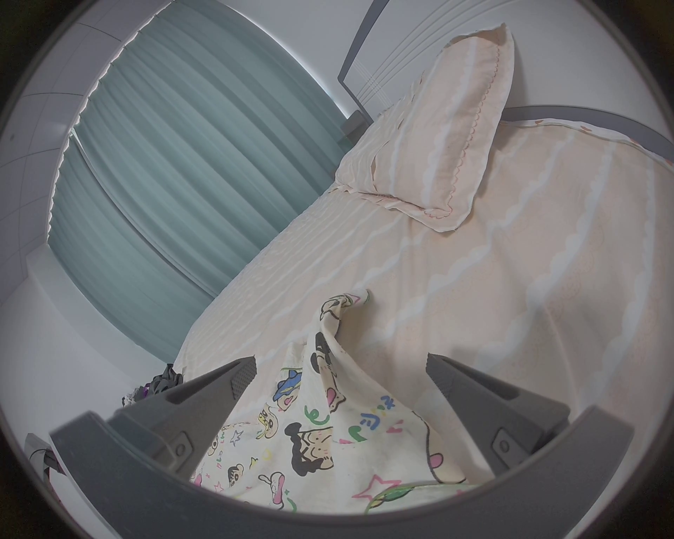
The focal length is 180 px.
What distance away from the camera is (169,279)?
1.26 meters

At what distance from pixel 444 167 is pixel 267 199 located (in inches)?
48.84

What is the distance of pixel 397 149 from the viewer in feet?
0.83

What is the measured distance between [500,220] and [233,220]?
56.82 inches

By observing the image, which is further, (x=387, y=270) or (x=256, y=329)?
(x=256, y=329)

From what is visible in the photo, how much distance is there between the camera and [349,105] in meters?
0.88

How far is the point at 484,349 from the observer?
0.10m

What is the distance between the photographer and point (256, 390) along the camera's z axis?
8.44 inches

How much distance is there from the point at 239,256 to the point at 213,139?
34.95 inches

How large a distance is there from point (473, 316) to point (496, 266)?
0.171 ft

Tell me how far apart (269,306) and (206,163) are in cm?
126.8

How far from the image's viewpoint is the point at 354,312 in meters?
0.20

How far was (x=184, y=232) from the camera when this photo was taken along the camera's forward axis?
1149mm

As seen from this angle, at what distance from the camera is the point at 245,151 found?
1.02 metres

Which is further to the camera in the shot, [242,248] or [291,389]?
[242,248]

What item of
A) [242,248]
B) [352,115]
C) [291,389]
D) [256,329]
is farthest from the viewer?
[242,248]

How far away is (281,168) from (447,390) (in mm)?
1377

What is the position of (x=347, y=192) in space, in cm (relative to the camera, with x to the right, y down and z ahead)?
(3.7, -26.4, 58.8)

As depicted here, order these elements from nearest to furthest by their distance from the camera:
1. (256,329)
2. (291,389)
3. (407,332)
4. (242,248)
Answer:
1. (407,332)
2. (291,389)
3. (256,329)
4. (242,248)

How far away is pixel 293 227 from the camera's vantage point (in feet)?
2.79

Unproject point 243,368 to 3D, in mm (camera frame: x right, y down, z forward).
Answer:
(-45, 49, 77)

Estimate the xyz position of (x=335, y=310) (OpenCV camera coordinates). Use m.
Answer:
(-0.001, 0.036, 0.158)

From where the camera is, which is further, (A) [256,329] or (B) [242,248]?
(B) [242,248]
